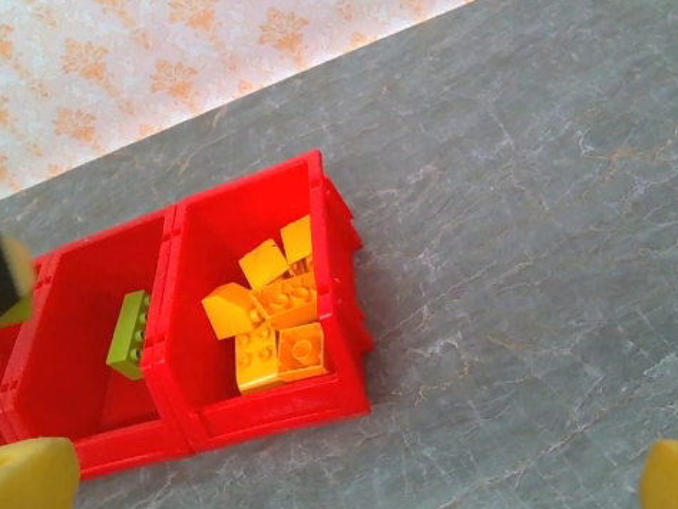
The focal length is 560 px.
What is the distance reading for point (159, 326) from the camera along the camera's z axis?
36.1cm

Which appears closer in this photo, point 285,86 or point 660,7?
point 660,7

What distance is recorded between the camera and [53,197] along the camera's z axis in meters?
0.69

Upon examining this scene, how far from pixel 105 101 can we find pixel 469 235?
1.593 ft

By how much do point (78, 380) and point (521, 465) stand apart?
12.92 inches

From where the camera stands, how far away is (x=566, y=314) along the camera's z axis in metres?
0.34

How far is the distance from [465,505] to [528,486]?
0.04 m

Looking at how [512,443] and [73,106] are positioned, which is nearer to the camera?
[512,443]

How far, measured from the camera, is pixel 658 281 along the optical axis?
32.6 centimetres

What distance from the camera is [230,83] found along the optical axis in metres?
0.65

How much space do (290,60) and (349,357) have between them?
1.368ft

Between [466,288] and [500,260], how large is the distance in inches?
1.22

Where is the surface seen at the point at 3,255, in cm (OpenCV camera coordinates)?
(-17.2, 0.1, 29.2)

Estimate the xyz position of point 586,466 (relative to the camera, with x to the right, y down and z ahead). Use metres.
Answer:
(0.131, 0.112, 0.288)

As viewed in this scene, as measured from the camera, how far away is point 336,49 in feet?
2.01

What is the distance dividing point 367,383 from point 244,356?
0.290ft

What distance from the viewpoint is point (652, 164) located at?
373mm

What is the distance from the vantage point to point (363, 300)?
40.9cm

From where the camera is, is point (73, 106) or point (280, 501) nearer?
point (280, 501)

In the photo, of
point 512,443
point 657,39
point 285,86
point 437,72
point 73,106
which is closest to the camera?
point 512,443

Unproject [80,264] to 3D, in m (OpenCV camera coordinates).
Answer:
(-0.209, 0.008, 0.462)

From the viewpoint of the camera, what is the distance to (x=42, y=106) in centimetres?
67.1

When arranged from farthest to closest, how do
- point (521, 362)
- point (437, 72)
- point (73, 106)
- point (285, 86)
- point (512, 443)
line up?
point (73, 106)
point (285, 86)
point (437, 72)
point (521, 362)
point (512, 443)
